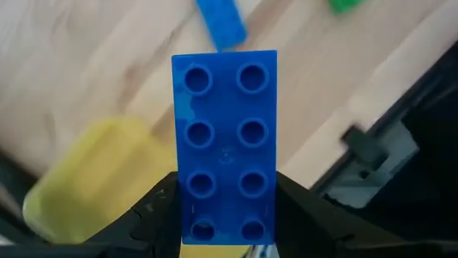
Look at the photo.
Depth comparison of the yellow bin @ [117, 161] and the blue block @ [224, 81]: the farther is the yellow bin.
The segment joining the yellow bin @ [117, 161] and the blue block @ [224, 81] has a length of 25 centimeters.
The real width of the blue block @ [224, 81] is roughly 3 centimeters.
